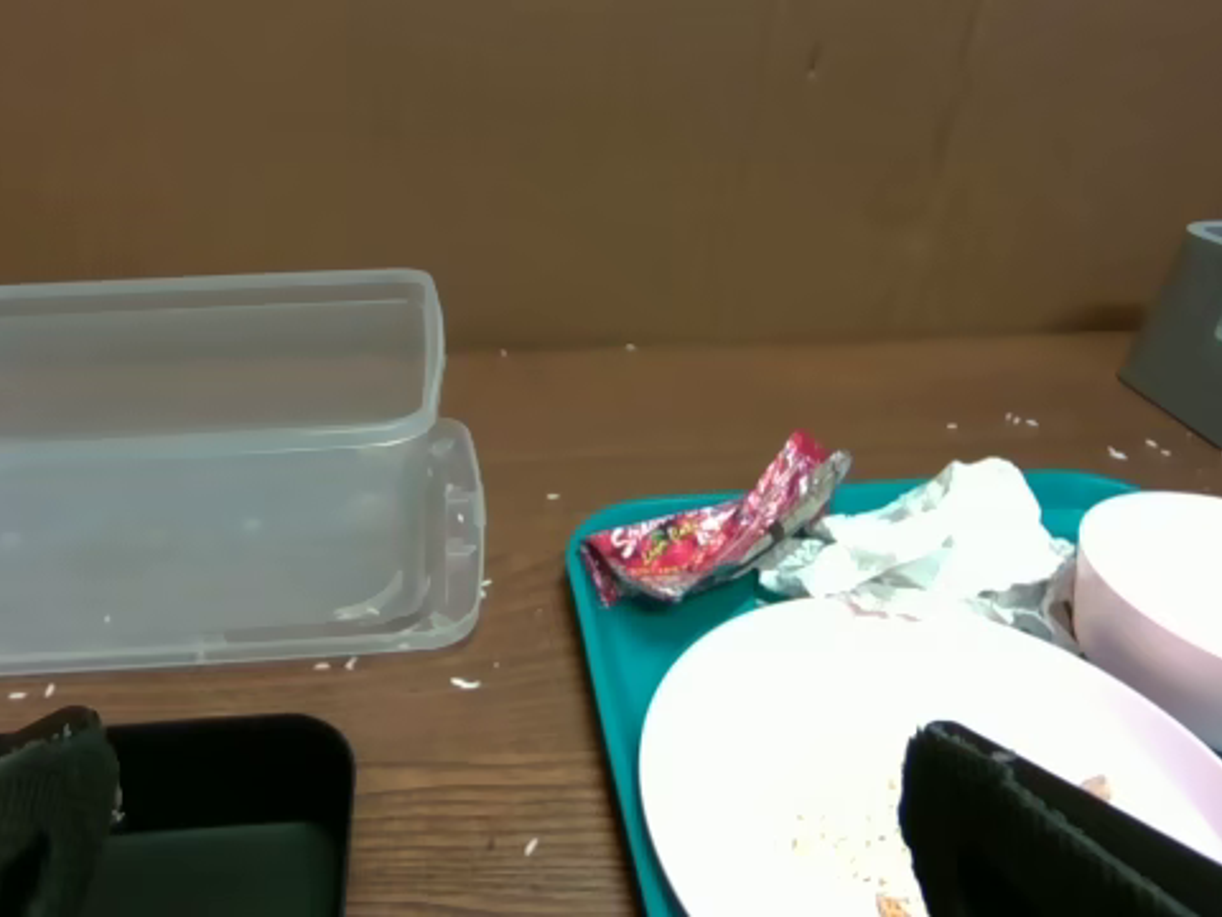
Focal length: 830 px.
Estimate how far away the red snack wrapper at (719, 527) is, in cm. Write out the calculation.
True size ≈ 13.3 cm
Endpoints: (598, 589), (848, 463)
Size in the image = √((848 − 598)² + (589 − 463)²) = 280 px
Distance from the camera = focal length × true size ÷ size in the image = 830 × 13.3 ÷ 280 = 39.4 cm
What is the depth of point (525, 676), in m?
0.333
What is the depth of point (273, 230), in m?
0.567
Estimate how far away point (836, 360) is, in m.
0.596
